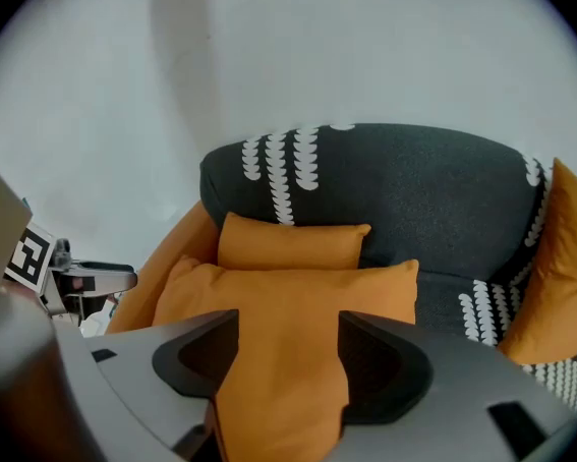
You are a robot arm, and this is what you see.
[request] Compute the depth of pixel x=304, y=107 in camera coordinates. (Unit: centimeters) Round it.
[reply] I'd estimate 24 cm.
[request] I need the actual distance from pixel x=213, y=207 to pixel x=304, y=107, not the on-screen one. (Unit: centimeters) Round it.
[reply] They're about 35 cm apart.
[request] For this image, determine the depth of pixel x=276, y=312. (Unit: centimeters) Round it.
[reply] 19 cm or so.
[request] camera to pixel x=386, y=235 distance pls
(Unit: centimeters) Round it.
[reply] That's 26 cm.
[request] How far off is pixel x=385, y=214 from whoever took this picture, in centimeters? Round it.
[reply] Roughly 24 cm from the viewpoint.
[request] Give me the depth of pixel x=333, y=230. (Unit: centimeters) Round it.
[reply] 28 cm.
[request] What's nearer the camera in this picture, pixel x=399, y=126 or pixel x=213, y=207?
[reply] It looks like pixel x=399, y=126 is nearer.
